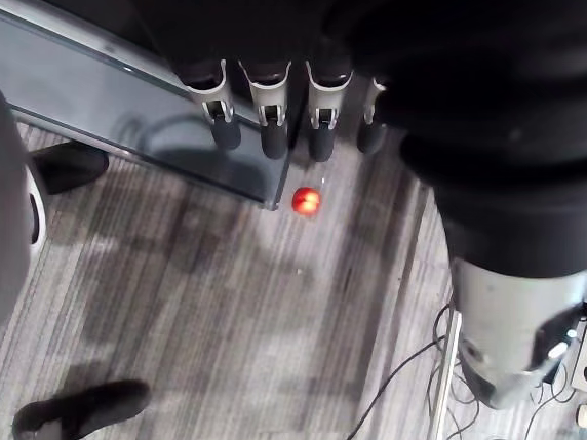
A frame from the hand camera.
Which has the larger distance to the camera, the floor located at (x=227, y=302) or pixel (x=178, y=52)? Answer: The floor located at (x=227, y=302).
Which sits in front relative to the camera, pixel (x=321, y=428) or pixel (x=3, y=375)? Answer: Pixel (x=3, y=375).
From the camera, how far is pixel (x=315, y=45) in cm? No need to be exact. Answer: 8cm.
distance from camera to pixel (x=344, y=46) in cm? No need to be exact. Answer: 7cm.
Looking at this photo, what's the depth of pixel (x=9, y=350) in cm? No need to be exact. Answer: 50cm.
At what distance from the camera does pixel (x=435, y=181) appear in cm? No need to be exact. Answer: 7cm.
